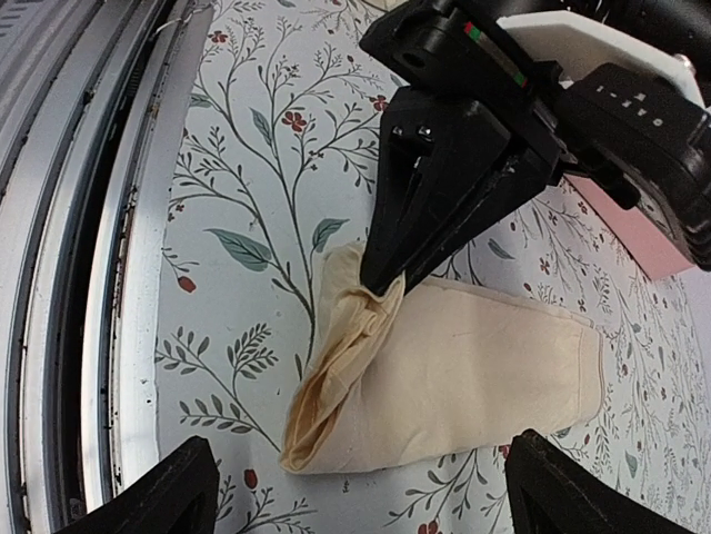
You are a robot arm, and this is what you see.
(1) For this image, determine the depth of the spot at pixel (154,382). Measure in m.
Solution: 0.133 m
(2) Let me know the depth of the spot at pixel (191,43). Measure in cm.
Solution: 21.0 cm
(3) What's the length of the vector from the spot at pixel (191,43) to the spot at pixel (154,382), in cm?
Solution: 21.4 cm
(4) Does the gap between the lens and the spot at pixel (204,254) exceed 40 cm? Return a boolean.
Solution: false
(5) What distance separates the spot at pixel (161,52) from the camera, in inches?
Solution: 8.0 in
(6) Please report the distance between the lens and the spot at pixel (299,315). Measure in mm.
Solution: 173 mm
